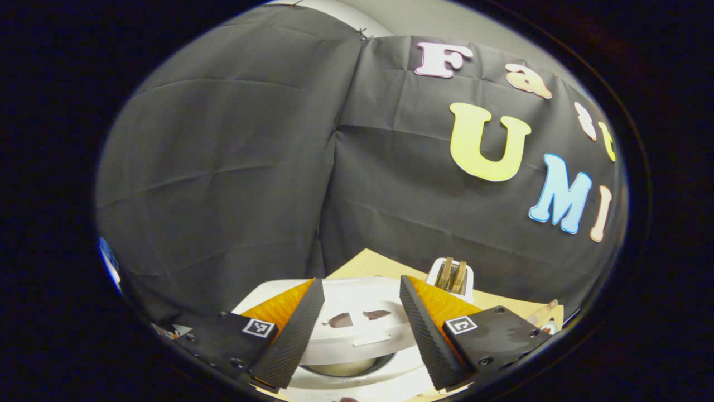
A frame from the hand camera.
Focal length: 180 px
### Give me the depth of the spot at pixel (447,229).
around 23.1 in

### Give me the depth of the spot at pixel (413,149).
around 22.9 in

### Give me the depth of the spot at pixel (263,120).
around 17.8 in

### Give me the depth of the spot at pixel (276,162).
around 21.4 in

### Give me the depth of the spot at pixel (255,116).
around 16.8 in

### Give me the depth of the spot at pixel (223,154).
around 16.1 in

